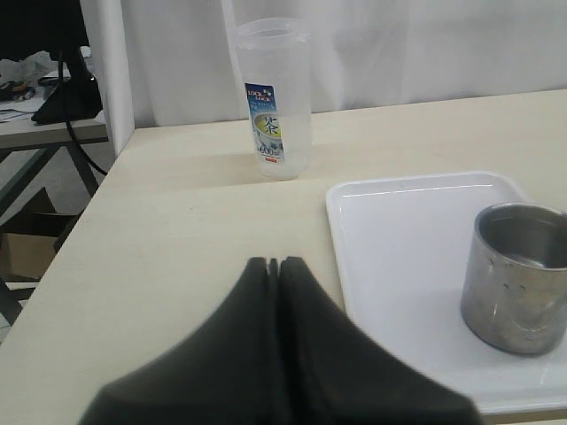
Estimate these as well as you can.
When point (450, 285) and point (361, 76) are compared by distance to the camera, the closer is point (450, 285).
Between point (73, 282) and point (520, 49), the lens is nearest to point (73, 282).
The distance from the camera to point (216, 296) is 37.3 cm.
